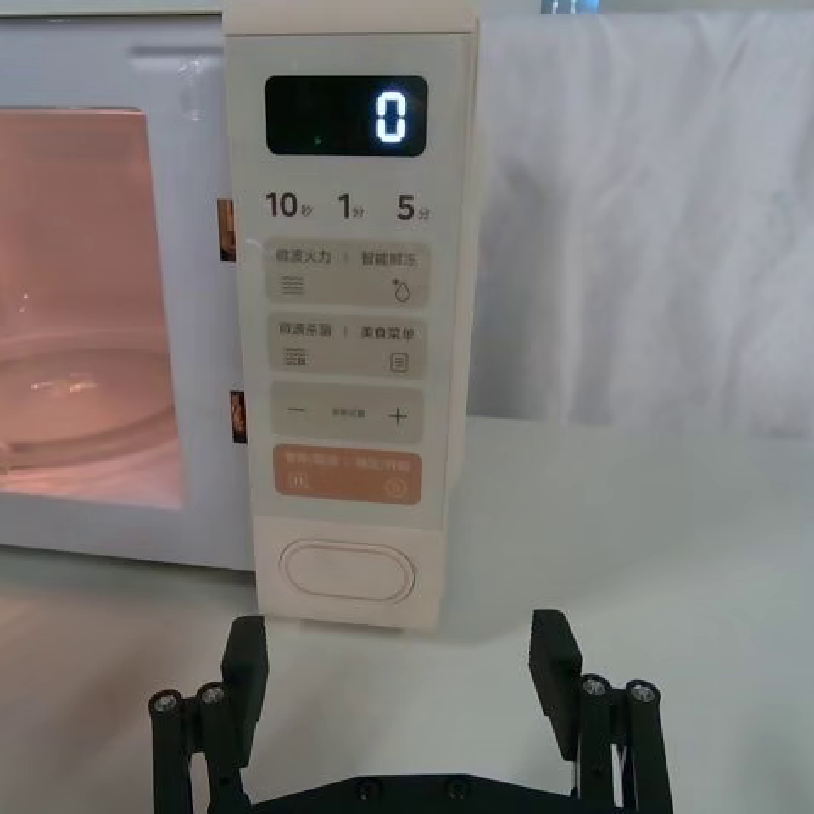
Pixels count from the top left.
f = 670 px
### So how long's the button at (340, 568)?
Probably 0.058 metres.

